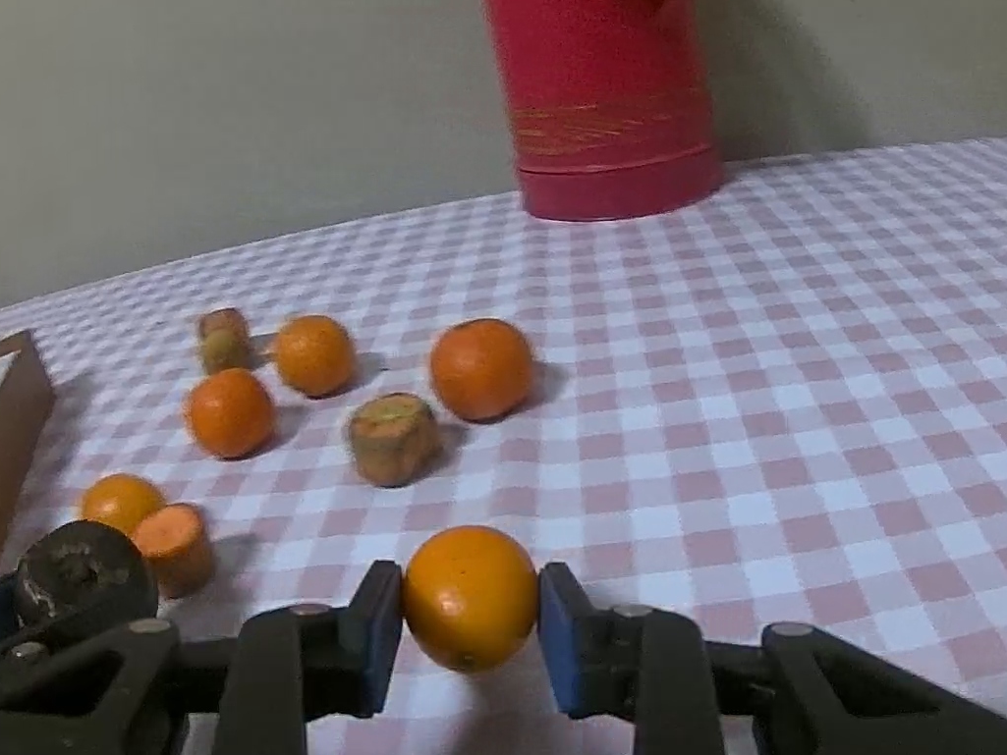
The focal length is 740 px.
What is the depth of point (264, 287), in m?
0.50
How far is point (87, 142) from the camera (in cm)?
62.8
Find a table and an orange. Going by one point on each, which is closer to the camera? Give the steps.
Table: at (931, 369), depth ≈ 24.1 cm
Orange: at (472, 597), depth ≈ 13.2 cm
Compare the depths: 13.2 < 24.1
Closer to the camera: orange
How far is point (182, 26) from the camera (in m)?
0.56
